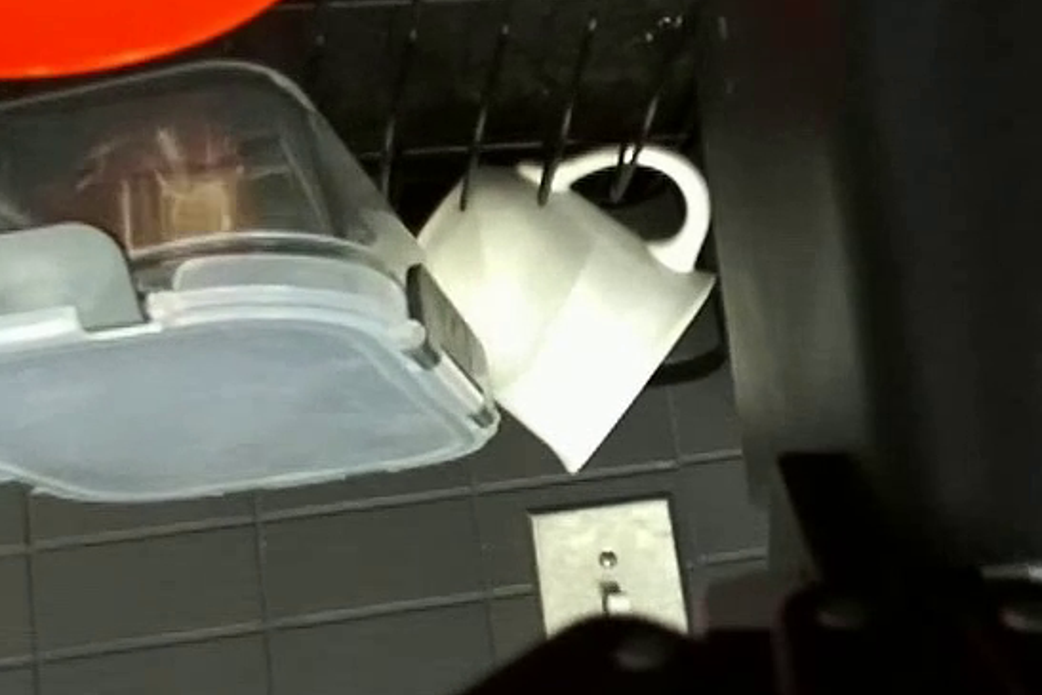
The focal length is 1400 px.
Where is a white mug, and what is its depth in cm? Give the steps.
Position in the image: (580, 296)
Edges: (463, 183), (672, 349)
Span in pixels = sqrt((672 - 463)^2 + (349 - 183)^2) = 267 px
Physical span ≈ 9.5 cm
Distance from the camera = focal length * physical span / span in pixels = 1400 * 9.5 / 267 = 49.8 cm
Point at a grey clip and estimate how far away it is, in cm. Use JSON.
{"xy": [46, 267], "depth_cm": 29.2}
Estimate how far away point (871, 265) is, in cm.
13.1
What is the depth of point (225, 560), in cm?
61.4
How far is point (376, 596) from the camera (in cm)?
61.9
